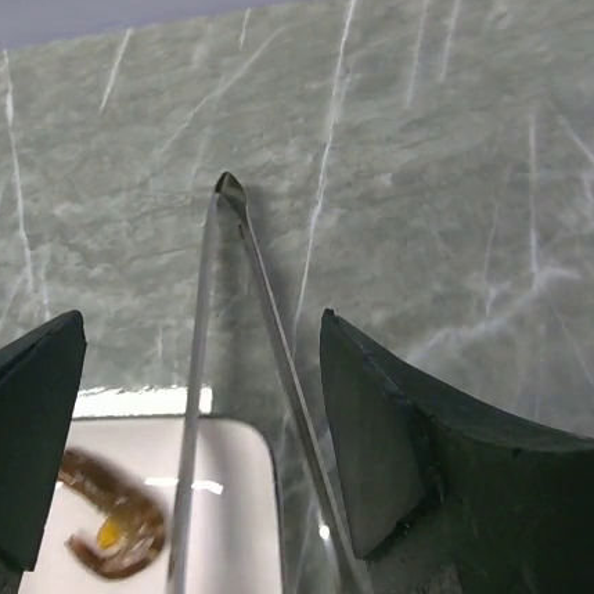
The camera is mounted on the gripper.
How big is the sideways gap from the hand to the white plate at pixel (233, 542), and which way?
Probably 0.013 m right.
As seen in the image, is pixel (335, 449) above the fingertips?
No.
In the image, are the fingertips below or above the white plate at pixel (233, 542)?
The fingertips appear above the white plate at pixel (233, 542) in the image.
